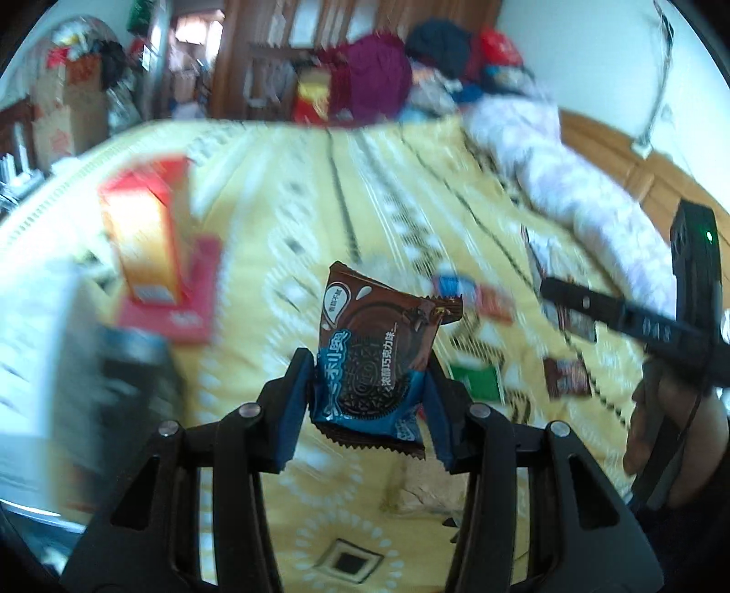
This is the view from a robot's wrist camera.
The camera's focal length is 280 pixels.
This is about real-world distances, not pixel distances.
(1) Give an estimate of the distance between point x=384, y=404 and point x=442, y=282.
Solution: 12.3 in.
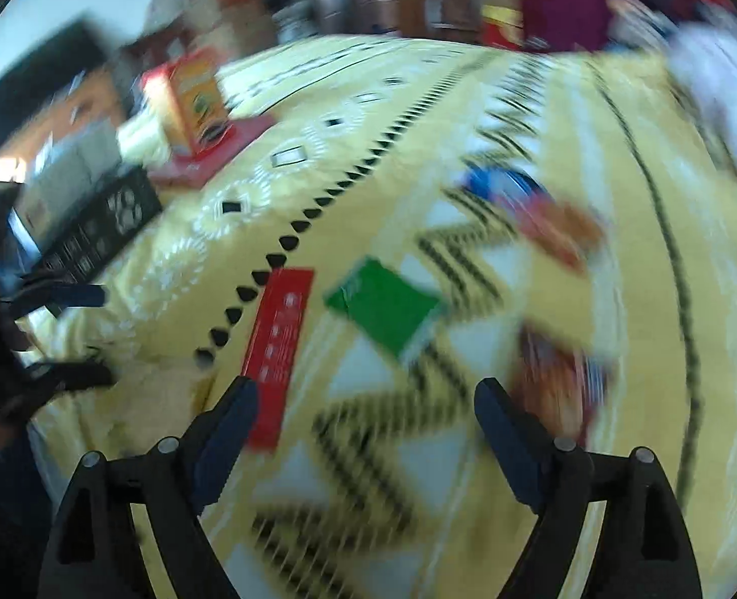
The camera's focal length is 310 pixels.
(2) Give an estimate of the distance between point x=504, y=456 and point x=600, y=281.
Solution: 6.4 in.
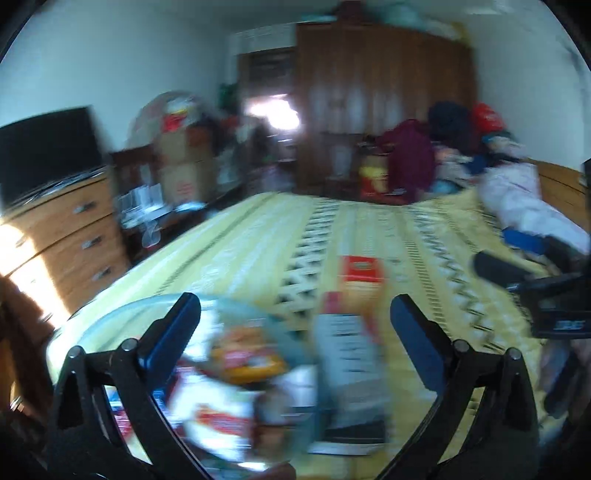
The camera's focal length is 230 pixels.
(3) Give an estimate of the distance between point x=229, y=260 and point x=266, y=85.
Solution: 94.6 in.
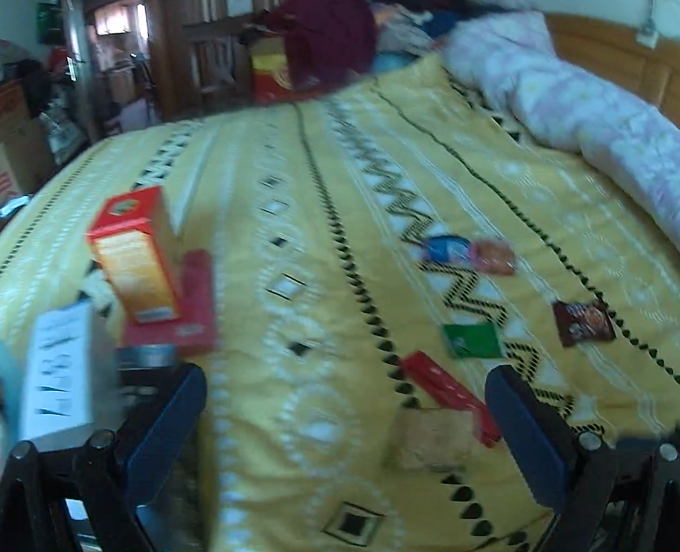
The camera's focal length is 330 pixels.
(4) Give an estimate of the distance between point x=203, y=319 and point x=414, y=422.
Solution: 9.7 in.
